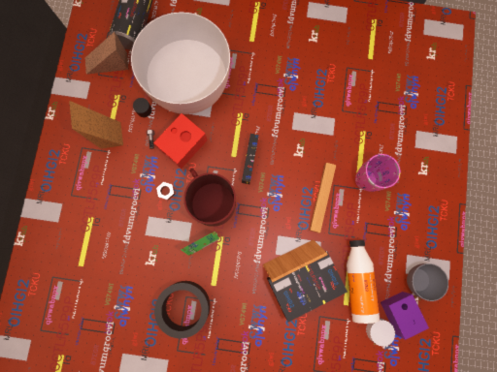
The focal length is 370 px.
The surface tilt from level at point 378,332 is 0 deg.
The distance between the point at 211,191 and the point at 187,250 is 5.4 in.
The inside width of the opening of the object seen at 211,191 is 3.6 in.
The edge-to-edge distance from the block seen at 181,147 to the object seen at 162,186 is 1.6 in.
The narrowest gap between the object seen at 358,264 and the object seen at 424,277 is 2.6 in.
